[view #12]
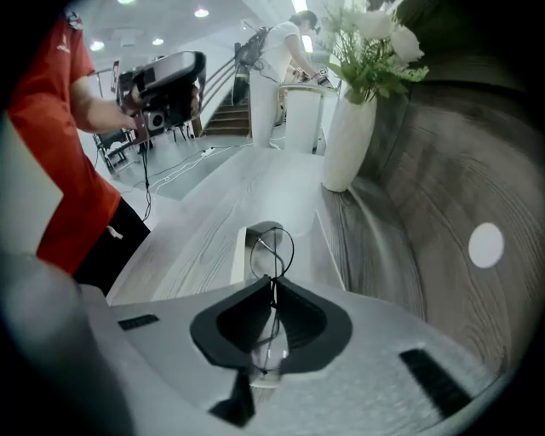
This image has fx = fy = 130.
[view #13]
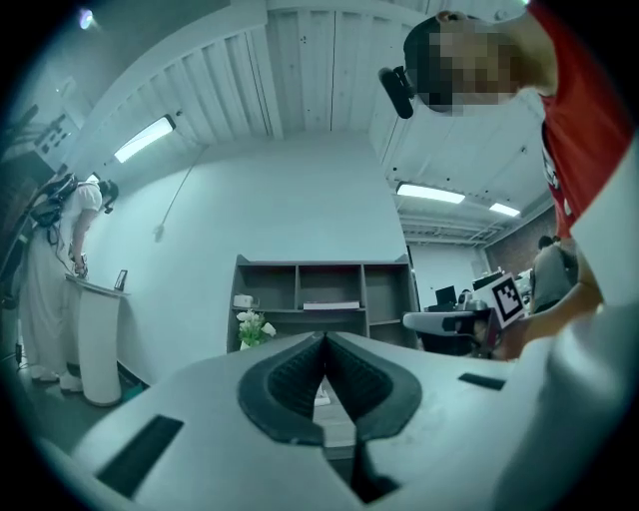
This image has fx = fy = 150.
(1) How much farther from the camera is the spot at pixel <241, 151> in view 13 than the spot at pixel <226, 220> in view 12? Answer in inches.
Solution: 45.4 inches
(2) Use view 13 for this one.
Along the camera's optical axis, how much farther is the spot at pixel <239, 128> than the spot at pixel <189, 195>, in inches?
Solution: roughly 9.5 inches
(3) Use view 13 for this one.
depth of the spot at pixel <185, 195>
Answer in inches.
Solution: roughly 44.8 inches
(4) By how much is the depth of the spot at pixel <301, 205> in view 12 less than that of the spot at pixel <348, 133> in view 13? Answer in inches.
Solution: 48.6 inches
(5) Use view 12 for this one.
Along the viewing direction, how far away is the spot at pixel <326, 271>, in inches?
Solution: roughly 5.9 inches
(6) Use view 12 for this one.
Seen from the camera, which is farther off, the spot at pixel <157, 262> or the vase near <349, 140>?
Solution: the vase near <349, 140>
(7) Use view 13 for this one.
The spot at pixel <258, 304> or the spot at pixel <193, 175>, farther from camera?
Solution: the spot at pixel <193, 175>
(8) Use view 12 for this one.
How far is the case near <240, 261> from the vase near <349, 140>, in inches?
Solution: roughly 9.9 inches
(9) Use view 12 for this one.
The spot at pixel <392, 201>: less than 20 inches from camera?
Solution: yes
